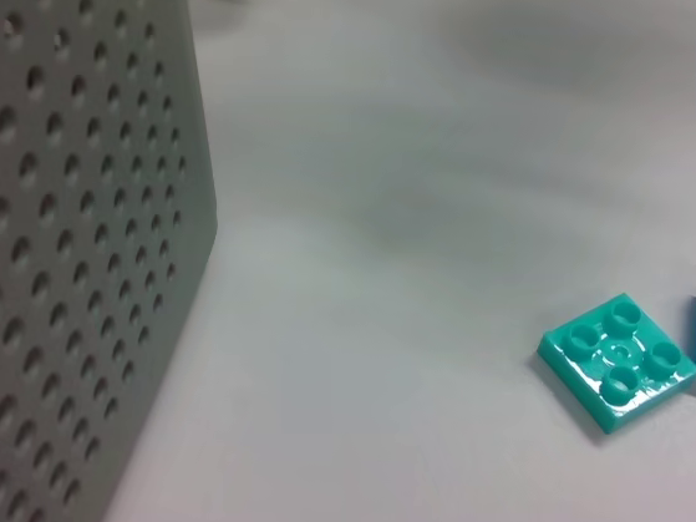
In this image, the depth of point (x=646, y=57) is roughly 31.4 centimeters.
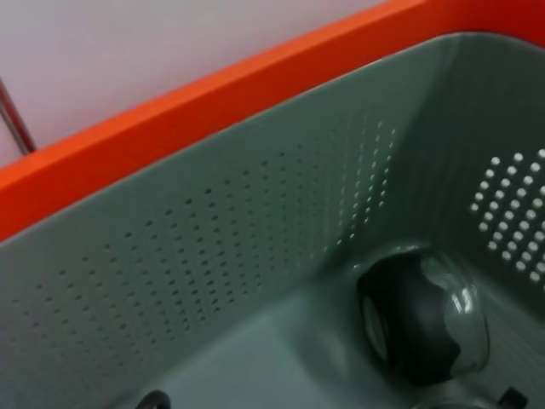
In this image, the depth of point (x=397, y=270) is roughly 29.3 centimeters.
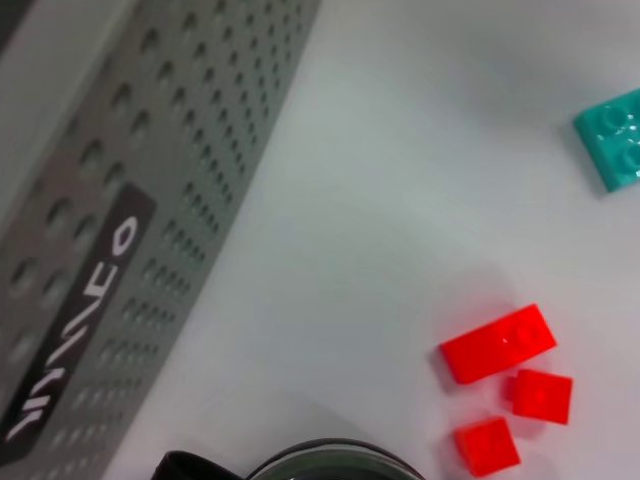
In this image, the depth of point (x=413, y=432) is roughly 21.5 centimeters.
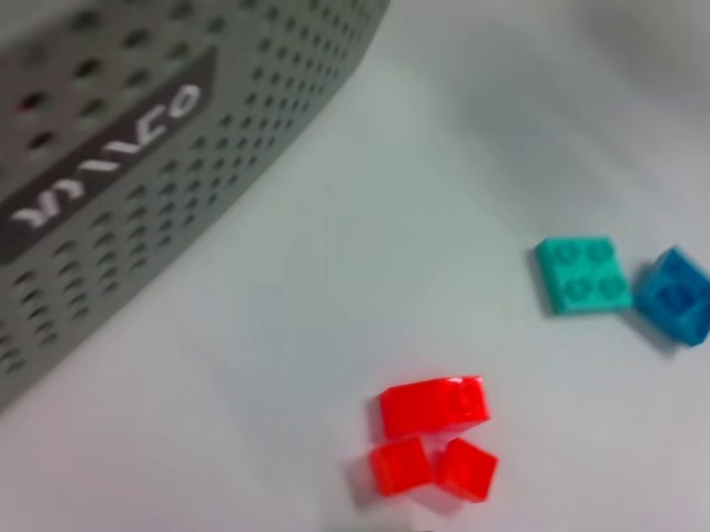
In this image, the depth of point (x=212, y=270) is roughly 24.2 centimeters.
